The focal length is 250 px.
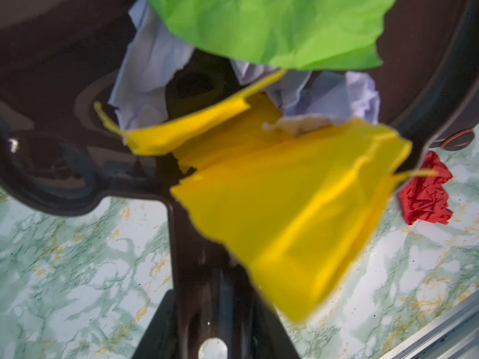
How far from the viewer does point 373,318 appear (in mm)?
433

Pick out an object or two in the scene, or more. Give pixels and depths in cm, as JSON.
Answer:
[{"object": "dark brown dustpan", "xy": [17, 70], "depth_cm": 6.5}]

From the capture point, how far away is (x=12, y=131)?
0.067 metres

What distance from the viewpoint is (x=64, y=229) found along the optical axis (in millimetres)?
359

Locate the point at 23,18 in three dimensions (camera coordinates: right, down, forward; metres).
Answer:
(-0.061, -0.042, 0.060)

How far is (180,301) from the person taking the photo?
8.0cm

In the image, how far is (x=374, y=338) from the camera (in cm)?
43.2

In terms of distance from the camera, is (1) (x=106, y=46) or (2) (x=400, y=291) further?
(2) (x=400, y=291)

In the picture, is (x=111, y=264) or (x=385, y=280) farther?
(x=385, y=280)

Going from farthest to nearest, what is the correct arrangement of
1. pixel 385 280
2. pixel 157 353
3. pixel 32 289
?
pixel 385 280 > pixel 32 289 > pixel 157 353

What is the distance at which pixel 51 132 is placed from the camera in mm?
70

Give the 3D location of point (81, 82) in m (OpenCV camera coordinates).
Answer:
(-0.048, -0.028, 0.069)

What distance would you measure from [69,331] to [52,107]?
421 mm

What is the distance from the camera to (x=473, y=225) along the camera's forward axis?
1.509ft

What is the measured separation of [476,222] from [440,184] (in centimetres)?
10.8

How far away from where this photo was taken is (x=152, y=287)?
0.379 metres

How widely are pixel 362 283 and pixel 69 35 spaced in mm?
480

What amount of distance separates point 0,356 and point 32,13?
0.497 meters
